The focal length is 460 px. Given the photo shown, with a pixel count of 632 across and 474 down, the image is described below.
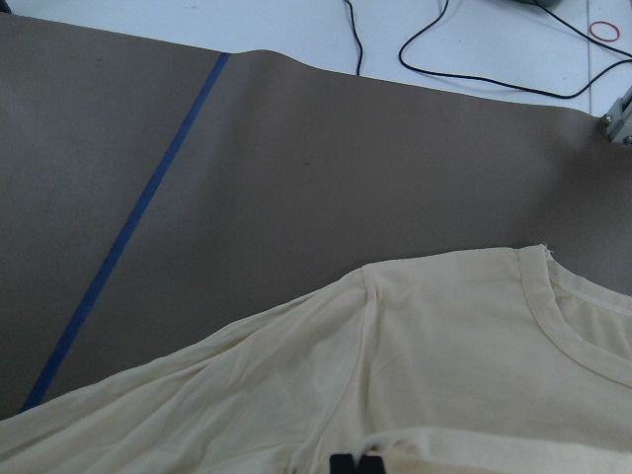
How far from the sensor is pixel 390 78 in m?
0.60

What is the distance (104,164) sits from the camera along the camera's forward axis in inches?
15.66

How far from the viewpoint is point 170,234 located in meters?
0.36

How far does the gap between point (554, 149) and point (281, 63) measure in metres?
0.27

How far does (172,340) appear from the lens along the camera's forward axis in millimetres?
320

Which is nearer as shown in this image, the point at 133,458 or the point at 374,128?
the point at 133,458

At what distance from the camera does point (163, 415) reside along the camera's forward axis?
0.29 metres

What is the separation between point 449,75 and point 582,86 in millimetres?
167

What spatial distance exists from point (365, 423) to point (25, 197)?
328 millimetres

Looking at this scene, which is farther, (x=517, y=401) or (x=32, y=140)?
(x=32, y=140)

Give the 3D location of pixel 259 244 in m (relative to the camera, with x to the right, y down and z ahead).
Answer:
(-0.045, 0.007, 0.356)

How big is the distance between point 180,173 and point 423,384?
0.844ft

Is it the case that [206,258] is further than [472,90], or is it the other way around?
[472,90]

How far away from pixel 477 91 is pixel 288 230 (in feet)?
1.20

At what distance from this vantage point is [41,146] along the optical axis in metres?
0.41

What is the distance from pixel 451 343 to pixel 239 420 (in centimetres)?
15.0

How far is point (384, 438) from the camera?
0.671 ft

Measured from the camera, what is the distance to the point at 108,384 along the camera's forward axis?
11.87 inches

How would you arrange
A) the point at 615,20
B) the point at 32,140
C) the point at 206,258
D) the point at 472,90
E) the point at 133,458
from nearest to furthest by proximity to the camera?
1. the point at 133,458
2. the point at 206,258
3. the point at 32,140
4. the point at 472,90
5. the point at 615,20

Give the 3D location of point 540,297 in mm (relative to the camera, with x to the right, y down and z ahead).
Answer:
(158, 44, 322)

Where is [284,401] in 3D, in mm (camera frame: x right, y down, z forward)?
(-21, 107, 295)

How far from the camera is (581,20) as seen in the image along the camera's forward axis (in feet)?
2.12

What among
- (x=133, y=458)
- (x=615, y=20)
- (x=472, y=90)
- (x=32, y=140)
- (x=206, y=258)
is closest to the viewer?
(x=133, y=458)
